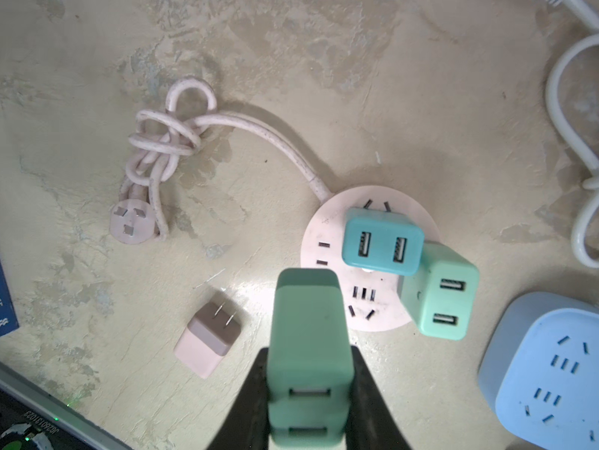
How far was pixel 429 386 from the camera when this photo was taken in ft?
0.701

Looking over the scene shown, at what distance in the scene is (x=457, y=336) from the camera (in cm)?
13.1

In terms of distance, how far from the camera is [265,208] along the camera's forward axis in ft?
0.713

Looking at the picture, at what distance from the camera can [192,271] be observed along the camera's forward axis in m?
0.241

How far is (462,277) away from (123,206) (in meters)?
0.245

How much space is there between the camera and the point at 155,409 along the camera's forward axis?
0.902 ft

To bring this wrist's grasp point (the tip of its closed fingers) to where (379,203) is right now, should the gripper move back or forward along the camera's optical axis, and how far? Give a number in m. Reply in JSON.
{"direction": "forward", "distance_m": 0.076}

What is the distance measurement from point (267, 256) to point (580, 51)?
25.8 centimetres

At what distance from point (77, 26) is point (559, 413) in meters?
0.469

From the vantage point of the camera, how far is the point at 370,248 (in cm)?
13.1

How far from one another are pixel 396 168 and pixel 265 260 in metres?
0.129

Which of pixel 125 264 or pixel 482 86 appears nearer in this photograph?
pixel 482 86

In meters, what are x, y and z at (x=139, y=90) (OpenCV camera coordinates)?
(-0.139, -0.110, 0.223)

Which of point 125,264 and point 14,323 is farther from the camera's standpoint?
point 14,323

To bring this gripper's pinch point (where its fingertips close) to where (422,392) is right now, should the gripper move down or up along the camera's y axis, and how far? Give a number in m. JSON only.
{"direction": "down", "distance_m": 0.085}

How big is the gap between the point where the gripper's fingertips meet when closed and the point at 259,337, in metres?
0.156

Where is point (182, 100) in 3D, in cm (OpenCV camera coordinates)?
(-9.9, -9.9, 21.7)

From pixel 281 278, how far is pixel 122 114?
0.742 ft

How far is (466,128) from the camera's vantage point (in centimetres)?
17.8

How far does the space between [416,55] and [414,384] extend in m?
0.246

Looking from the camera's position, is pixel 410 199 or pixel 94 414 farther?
pixel 94 414

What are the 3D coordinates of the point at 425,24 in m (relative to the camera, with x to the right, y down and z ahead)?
(0.089, -0.132, 0.174)

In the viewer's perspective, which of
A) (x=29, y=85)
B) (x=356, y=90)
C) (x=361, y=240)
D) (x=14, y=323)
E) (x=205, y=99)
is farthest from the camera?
(x=14, y=323)

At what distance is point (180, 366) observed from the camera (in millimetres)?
261

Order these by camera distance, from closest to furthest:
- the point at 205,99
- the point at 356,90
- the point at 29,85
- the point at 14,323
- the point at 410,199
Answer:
the point at 410,199, the point at 356,90, the point at 205,99, the point at 29,85, the point at 14,323

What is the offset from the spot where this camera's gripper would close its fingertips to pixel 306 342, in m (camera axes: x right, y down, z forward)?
(0.000, -0.016, -0.017)

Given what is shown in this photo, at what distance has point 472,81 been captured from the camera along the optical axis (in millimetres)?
173
